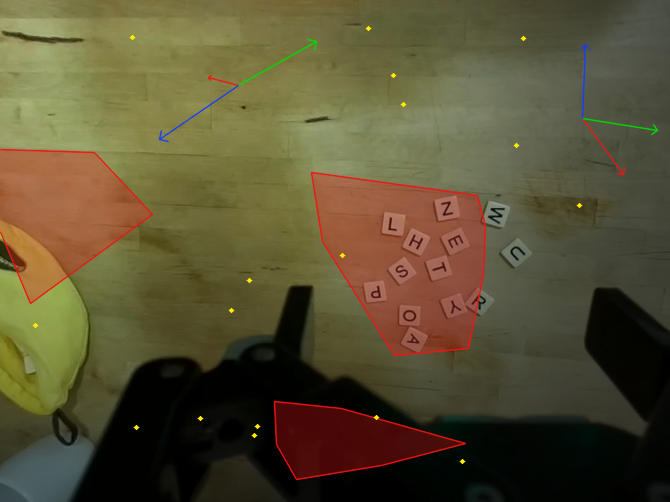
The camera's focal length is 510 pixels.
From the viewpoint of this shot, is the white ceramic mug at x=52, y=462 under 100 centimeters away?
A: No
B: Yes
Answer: B: Yes
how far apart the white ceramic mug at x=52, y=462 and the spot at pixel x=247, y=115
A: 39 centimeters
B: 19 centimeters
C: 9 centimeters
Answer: A: 39 centimeters
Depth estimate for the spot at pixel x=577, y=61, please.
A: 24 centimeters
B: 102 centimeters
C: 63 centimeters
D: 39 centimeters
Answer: D: 39 centimeters
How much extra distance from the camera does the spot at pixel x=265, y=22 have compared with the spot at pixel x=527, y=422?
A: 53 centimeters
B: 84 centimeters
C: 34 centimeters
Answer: C: 34 centimeters
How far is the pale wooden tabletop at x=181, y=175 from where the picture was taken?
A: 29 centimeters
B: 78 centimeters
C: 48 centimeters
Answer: C: 48 centimeters
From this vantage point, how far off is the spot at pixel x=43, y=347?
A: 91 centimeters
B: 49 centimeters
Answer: B: 49 centimeters
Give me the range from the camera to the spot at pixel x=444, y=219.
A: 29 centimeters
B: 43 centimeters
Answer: B: 43 centimeters
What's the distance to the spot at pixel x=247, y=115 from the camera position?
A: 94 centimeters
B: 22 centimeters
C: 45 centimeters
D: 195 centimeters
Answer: C: 45 centimeters
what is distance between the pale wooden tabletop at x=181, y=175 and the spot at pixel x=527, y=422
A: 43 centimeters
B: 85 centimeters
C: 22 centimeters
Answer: A: 43 centimeters
